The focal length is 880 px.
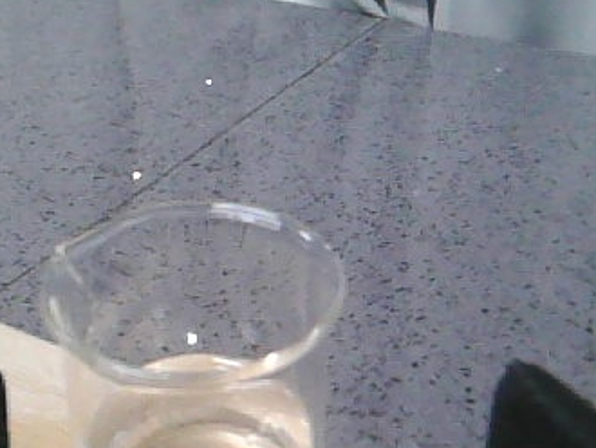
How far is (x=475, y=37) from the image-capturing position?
0.49 m

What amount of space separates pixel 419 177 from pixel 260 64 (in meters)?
0.14

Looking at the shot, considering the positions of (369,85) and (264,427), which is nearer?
(264,427)

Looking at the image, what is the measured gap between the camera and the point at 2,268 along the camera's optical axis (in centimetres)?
28.2

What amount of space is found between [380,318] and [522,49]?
26.3 centimetres

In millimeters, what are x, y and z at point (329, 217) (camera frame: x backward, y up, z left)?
(-317, 2, -11)

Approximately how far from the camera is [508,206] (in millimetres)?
329

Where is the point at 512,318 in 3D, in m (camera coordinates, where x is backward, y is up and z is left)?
(-0.270, -0.028, -0.064)

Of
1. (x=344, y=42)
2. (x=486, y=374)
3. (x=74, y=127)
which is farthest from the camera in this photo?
(x=344, y=42)

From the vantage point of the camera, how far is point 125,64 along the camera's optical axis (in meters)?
0.44

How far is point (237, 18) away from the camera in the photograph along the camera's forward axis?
511 mm

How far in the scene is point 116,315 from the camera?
151mm

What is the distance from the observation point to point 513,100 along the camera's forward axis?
0.42 m

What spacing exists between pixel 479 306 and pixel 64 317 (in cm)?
16.4

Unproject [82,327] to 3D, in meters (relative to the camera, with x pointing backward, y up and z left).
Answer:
(-0.142, -0.017, 0.035)

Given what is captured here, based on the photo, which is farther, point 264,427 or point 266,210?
point 266,210

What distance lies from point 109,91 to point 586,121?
219 mm

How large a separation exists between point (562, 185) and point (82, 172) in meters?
0.19

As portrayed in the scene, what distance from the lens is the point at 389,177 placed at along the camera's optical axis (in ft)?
1.14

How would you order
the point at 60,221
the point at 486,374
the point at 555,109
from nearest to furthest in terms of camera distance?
the point at 486,374 → the point at 60,221 → the point at 555,109

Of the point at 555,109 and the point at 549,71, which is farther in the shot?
the point at 549,71

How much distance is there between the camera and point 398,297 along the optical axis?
0.908 ft

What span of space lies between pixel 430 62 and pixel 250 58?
94 millimetres
